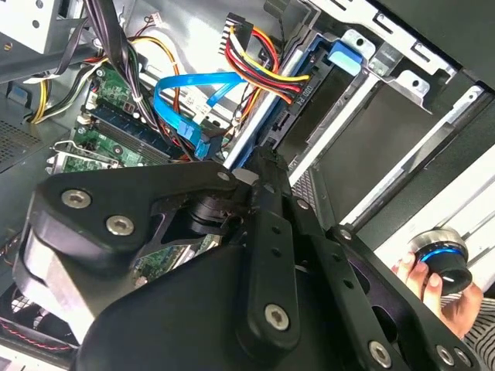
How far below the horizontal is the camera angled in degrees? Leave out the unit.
61
